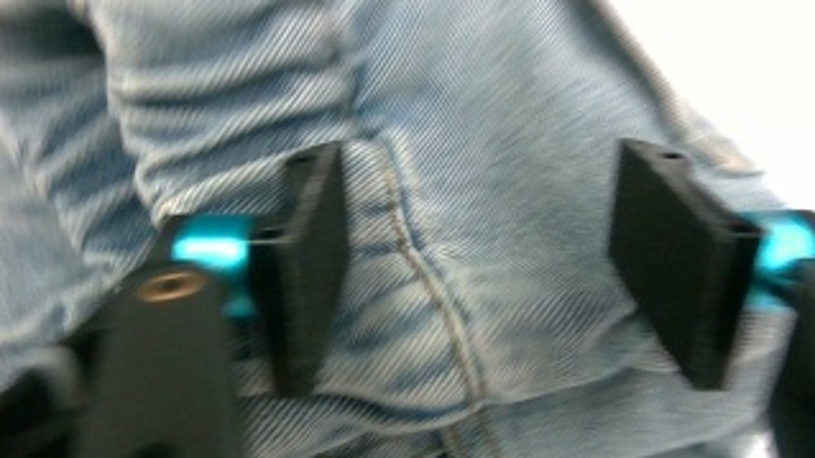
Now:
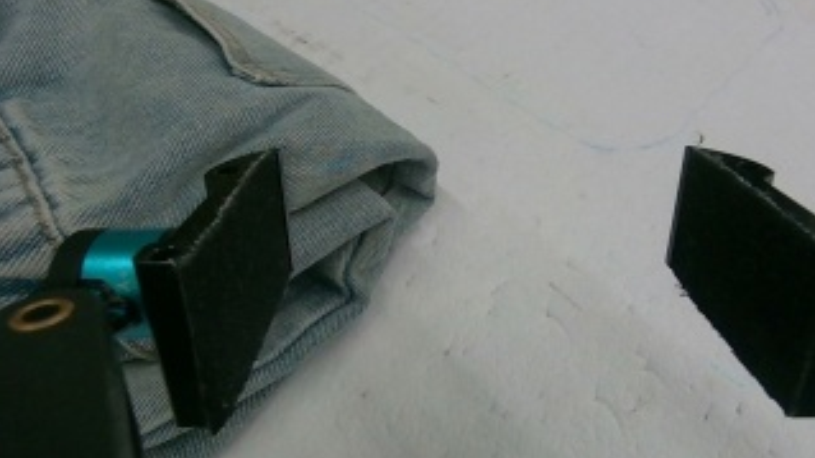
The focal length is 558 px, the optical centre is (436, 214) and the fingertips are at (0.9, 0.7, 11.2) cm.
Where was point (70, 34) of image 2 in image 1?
[462, 31]
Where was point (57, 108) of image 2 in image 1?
[439, 141]
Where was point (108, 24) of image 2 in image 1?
[511, 27]
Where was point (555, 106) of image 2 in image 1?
out of view
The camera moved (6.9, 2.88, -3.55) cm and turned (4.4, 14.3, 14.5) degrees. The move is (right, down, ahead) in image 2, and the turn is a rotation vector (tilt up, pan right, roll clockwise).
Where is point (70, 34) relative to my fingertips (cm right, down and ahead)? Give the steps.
Match in image 1: (462, 31)
Lens distortion: small
Without the rotation = (462, 31) rotated by (-4.4, -14.3, -14.5) degrees = (281, 90)
Shift in x = 281 - 70 = 211 px
Pixels from centre = 281 - 436 = -155 px
Depth = (focal length * move right - pixels from centre * move ahead) / shift = (558 * 6.9 - (-155) * (-3.55)) / 211 = (3850.2 - 550.25) / 211 = 3299.95 / 211 = 15.6 cm
Right of the camera: about -10.4 cm
Down from the camera: about -5.1 cm
From the fingertips = (right, down, depth) - fingertips = (-10.4, -5.1, 15.6) - (0.9, 0.7, 11.2) = (-11.3, -5.8, 4.4) cm
Would the fingertips close on that exact spot? no
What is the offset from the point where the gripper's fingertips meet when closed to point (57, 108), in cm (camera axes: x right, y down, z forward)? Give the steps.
Match in image 1: (439, 141)
Lens distortion: small
Without the rotation = (439, 141) rotated by (-4.4, -14.3, -14.5) degrees = (285, 202)
Shift in x = 285 - 57 = 228 px
Pixels from centre = 285 - 436 = -151 px
Depth = (focal length * move right - pixels from centre * move ahead) / shift = (558 * 6.9 - (-151) * (-3.55)) / 228 = (3850.2 - 536.05) / 228 = 3314.15 / 228 = 14.5 cm
Right of the camera: about -10.0 cm
Down from the camera: about -2.8 cm
From the fingertips = (right, down, depth) - fingertips = (-10.0, -2.8, 14.5) - (0.9, 0.7, 11.2) = (-10.9, -3.5, 3.3) cm
Would the fingertips close on that exact spot? no
